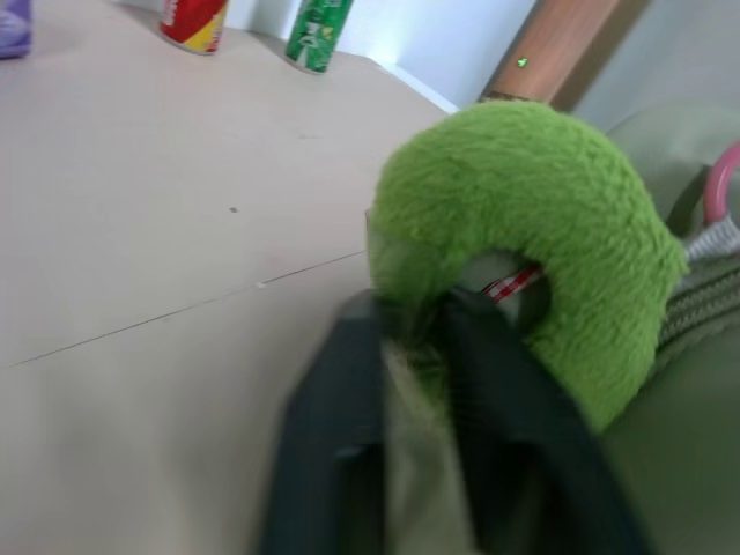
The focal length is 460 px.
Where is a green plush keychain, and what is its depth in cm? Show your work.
Position in the image: (510, 176)
Opposite edges: (395, 153), (661, 321)
Size in the image = sqrt((661 - 395)**2 + (321 - 153)**2) = 315 px
Actual size ~ 6.1 cm
Depth = focal length * actual size / size in the image = 460 * 6.1 / 315 = 8.9 cm
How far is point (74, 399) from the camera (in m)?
0.153
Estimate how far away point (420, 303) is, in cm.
9.5
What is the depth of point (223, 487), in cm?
15.3
